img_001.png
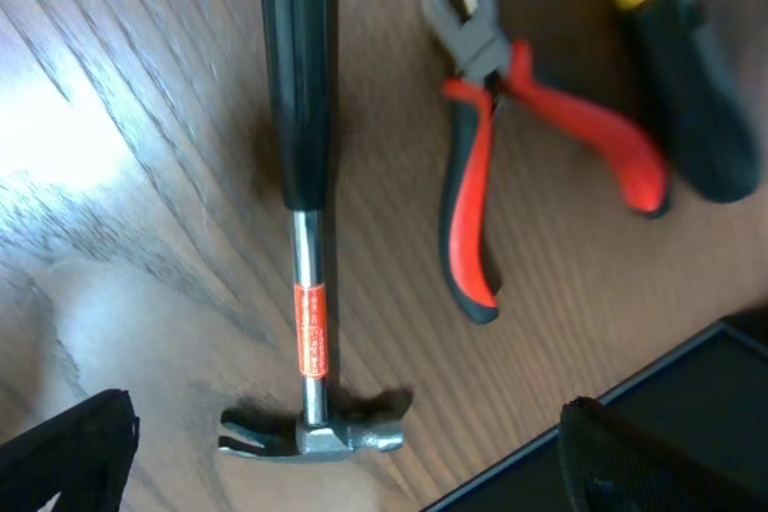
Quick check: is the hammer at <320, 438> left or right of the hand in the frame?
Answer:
left
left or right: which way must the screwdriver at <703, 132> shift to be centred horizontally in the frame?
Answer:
left
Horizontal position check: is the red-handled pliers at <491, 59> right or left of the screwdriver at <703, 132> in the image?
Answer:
left
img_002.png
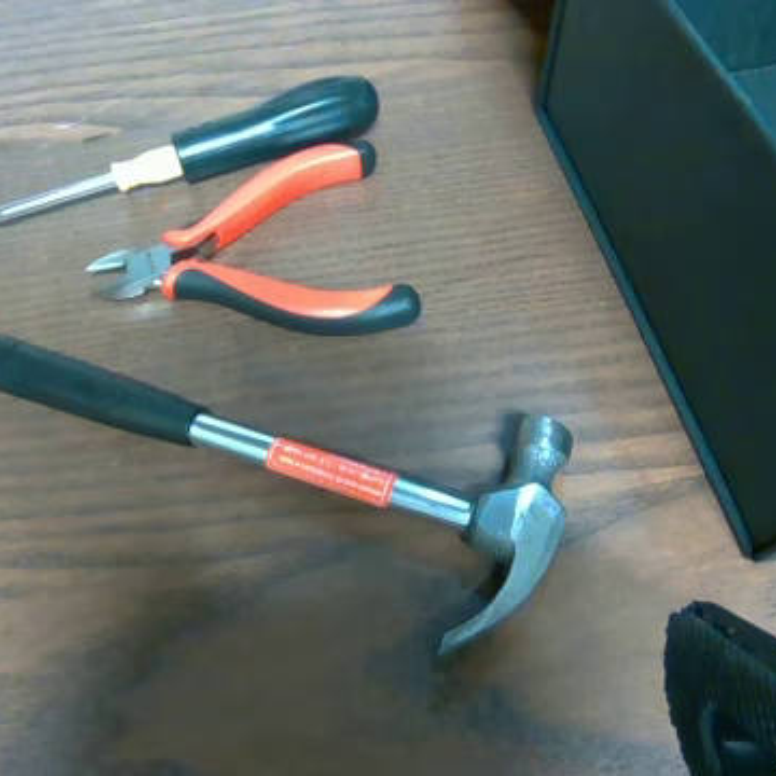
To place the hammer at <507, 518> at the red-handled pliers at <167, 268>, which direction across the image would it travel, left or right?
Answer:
left
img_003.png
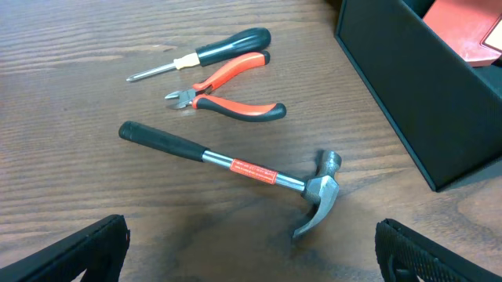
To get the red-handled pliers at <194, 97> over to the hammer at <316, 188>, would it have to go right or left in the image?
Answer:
right
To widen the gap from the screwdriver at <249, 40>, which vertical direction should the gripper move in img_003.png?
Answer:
down
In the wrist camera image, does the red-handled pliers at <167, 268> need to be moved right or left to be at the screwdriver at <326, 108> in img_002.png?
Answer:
right
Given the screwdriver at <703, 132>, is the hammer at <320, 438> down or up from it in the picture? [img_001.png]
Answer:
down
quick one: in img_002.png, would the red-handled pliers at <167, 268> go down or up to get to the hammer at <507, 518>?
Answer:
down
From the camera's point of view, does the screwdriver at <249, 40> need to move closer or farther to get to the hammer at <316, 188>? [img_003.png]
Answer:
closer
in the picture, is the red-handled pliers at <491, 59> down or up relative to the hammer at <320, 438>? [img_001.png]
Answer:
up
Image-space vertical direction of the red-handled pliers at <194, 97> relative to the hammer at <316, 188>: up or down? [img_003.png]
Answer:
up
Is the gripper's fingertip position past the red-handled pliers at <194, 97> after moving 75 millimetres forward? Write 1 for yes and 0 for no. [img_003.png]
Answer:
0
